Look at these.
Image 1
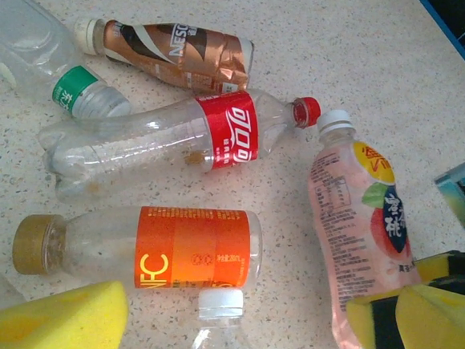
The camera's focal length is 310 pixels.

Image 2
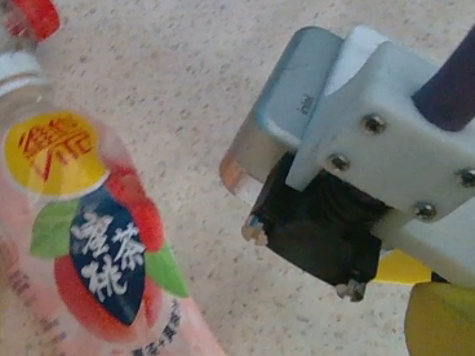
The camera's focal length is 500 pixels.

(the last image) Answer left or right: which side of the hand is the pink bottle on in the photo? left
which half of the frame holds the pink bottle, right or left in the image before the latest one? right
